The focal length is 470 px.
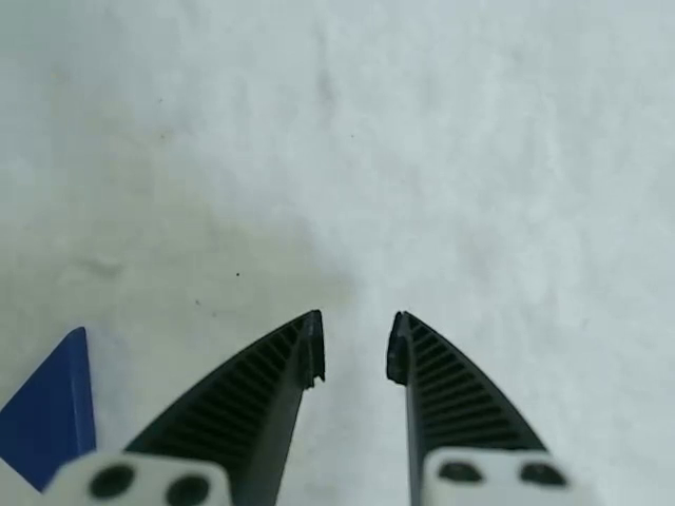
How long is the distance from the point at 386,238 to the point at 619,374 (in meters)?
0.082

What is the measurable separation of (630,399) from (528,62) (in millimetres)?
105

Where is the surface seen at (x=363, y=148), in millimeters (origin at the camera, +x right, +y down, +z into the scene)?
(4, -31, 139)

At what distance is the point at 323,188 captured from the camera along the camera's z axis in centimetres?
14.1

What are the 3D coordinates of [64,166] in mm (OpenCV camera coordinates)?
(-85, -26, 143)

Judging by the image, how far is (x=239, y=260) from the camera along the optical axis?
0.475 ft

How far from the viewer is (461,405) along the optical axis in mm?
94

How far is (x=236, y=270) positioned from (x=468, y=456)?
3.59 inches

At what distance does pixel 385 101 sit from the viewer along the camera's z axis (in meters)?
0.137

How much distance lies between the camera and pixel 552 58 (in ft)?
0.437

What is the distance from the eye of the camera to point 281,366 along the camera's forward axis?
105mm

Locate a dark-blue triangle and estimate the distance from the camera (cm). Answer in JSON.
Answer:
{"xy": [47, 416], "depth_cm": 14.4}

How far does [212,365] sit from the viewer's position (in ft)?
0.492

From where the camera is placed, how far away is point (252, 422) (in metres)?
0.088

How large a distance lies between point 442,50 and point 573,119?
42mm
